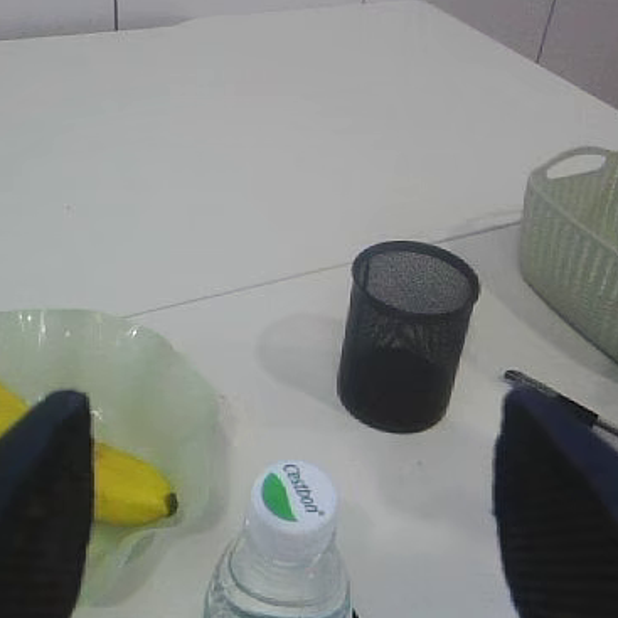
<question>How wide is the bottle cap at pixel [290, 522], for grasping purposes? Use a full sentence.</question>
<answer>The bottle cap at pixel [290, 522] measures 3.0 cm across.</answer>
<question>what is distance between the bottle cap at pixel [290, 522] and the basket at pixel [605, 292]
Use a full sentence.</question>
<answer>The distance separating the bottle cap at pixel [290, 522] and the basket at pixel [605, 292] is roughly 41.2 cm.</answer>
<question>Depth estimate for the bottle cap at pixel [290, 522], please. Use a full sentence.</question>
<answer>From the look of it, the bottle cap at pixel [290, 522] is 28.4 cm from the camera.</answer>
